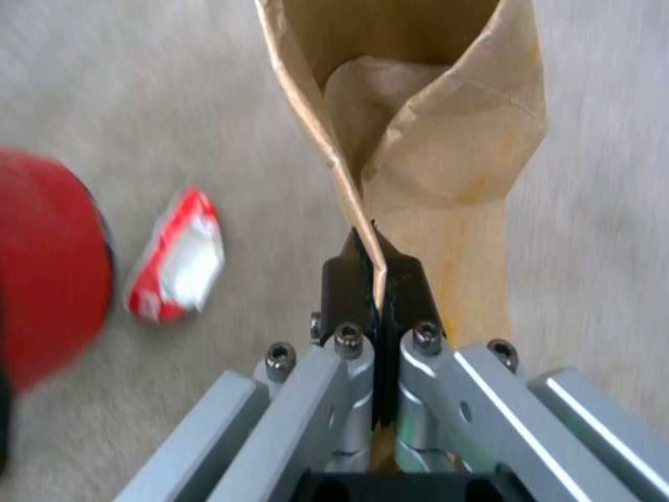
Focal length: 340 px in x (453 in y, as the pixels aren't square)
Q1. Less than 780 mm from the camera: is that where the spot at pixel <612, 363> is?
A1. yes

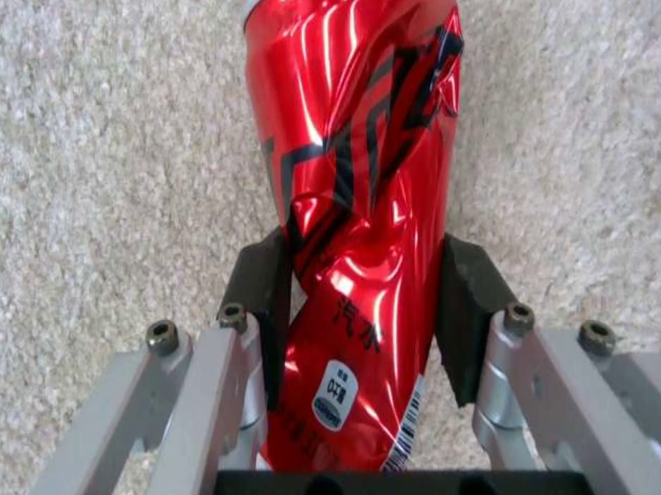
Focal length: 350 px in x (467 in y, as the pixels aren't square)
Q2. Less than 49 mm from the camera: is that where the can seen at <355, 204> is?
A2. no

